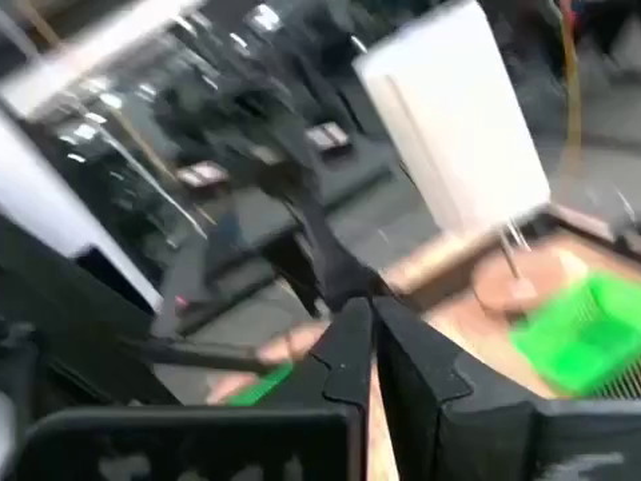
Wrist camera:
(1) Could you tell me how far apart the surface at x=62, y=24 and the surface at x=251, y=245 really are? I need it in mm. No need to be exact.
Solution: 2931 millimeters
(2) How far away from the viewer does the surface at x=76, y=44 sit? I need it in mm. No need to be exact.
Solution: 3039 millimeters
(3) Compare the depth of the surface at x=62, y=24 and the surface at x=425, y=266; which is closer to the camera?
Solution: the surface at x=425, y=266
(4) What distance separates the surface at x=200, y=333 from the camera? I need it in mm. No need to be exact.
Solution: 1056 millimeters
